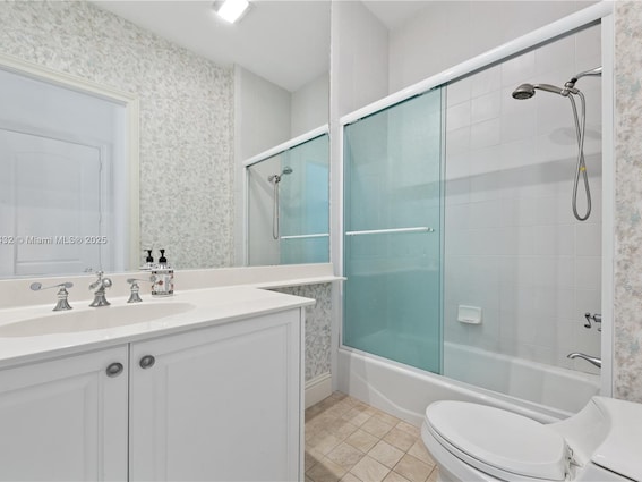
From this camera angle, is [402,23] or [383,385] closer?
[383,385]

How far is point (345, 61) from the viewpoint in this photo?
6.26 feet

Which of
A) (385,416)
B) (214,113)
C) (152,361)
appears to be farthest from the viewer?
(385,416)

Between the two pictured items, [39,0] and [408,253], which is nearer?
[39,0]

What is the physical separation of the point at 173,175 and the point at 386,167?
3.73 feet

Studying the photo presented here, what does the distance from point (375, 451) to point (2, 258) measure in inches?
62.0

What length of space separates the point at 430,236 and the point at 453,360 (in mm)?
688

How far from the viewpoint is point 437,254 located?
1.50 metres

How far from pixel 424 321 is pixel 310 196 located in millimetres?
956

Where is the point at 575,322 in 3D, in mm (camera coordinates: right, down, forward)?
(1340, 430, 1534)

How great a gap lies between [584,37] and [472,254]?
4.08 ft

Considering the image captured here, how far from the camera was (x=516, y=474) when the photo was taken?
73cm

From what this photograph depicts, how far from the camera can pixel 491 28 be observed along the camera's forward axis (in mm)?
1784

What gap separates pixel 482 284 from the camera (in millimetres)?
1847

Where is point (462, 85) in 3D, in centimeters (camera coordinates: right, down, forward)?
(93, -101, 192)

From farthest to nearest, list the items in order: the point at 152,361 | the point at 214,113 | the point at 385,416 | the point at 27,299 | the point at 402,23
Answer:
the point at 402,23 → the point at 385,416 → the point at 214,113 → the point at 27,299 → the point at 152,361

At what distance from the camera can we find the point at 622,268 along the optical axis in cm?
94

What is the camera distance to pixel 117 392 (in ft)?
2.10

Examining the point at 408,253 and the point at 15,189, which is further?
the point at 408,253

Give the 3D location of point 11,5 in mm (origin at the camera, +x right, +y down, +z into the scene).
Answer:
(-968, -738, 935)

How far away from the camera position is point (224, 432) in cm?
81

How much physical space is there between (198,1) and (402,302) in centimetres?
177

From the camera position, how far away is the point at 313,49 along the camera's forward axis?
1785mm
